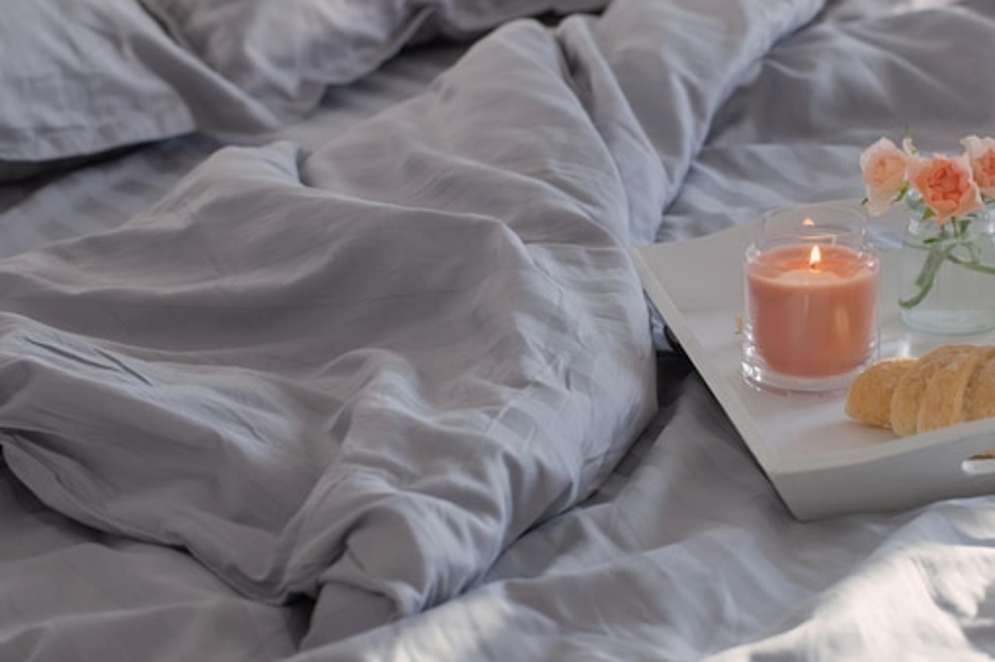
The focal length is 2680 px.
Question: The glass candle holder width (meters)?
Answer: 0.07

Question: Distance of the glass candle holder at (810, 299) relative to the clear glass vase at (954, 274) (meters)?
Answer: 0.12

Question: What's the end-to-end length of the glass candle holder (meters)?
Answer: 0.10

